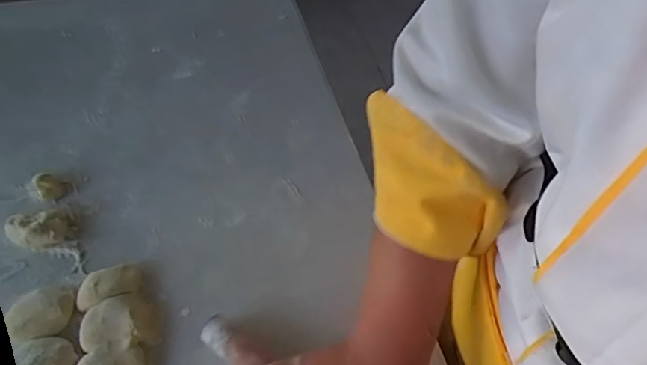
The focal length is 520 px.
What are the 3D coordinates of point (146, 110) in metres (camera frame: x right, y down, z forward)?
(-0.210, -0.085, 0.616)

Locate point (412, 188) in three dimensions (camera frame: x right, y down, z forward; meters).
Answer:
(0.062, 0.004, 0.360)

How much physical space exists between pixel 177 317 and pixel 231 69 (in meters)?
0.347

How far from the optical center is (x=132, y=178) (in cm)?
55.5

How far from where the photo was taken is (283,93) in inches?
26.03

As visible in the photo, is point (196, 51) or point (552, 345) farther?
point (196, 51)

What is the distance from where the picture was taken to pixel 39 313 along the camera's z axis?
0.440 meters

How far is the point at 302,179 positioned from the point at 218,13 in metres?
0.328

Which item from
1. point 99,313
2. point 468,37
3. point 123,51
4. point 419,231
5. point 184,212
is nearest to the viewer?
point 468,37

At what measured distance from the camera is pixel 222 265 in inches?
19.41

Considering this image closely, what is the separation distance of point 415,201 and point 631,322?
166mm

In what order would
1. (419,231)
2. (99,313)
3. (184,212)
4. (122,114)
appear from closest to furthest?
(419,231), (99,313), (184,212), (122,114)

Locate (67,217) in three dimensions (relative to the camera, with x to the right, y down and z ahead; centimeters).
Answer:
(-25.1, 3.4, 51.2)

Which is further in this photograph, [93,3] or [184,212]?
[93,3]

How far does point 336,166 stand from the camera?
0.583 m

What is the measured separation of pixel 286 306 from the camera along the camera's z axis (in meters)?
0.455

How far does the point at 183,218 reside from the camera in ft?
1.725

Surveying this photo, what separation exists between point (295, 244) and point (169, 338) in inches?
5.60

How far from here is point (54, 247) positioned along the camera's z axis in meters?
0.493

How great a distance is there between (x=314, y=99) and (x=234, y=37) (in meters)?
0.165

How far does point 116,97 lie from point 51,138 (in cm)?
9.1

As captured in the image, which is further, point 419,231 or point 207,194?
point 207,194

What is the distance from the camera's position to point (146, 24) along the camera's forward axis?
0.712 meters
